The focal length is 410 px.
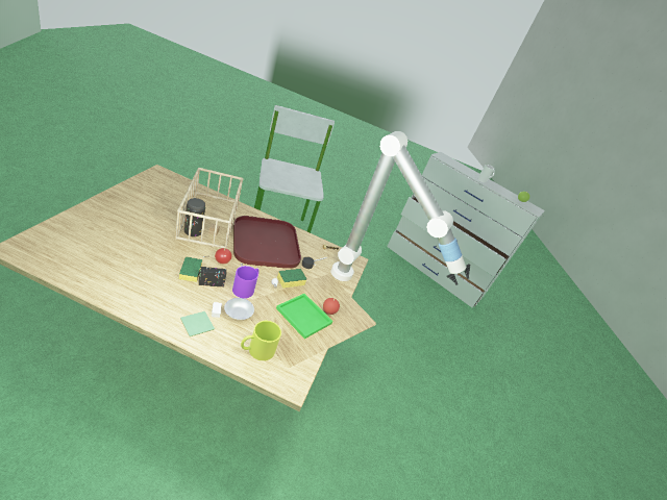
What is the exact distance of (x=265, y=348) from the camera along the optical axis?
129.0 cm

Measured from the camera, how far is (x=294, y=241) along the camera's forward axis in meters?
1.880

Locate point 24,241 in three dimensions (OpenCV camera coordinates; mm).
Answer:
(-1073, -31, 1425)

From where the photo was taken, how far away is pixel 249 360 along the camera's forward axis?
1315 millimetres

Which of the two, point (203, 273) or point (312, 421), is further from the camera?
point (312, 421)

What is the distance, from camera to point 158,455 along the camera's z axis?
166.6 centimetres

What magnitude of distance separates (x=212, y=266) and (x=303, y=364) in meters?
0.524

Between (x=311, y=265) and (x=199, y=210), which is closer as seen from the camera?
(x=199, y=210)

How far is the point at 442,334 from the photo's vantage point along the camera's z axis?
2.741 meters

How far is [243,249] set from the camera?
1729 mm

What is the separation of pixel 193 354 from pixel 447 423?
1.522 meters

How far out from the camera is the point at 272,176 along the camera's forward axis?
2786mm

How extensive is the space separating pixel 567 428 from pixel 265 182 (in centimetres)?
237.8

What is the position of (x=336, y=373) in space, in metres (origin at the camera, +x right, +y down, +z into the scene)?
(0.014, 0.675, 2.242)

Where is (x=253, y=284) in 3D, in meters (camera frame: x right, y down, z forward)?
(-0.291, 0.127, 1.497)

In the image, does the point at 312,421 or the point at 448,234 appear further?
the point at 312,421

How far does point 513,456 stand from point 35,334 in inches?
96.27

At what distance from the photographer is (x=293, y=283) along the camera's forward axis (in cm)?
162.9

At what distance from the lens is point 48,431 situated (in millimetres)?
1617

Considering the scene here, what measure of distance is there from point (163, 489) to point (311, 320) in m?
0.875

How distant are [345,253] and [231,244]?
1.588 feet
